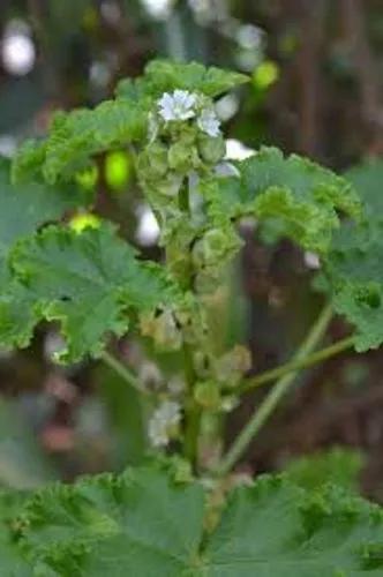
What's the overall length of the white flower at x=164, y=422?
1.3 cm
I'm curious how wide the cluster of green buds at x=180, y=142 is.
1.9 cm
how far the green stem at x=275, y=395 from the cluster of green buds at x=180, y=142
11.4 cm
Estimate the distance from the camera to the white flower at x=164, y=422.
75.6 cm
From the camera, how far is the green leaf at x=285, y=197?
67.9 cm
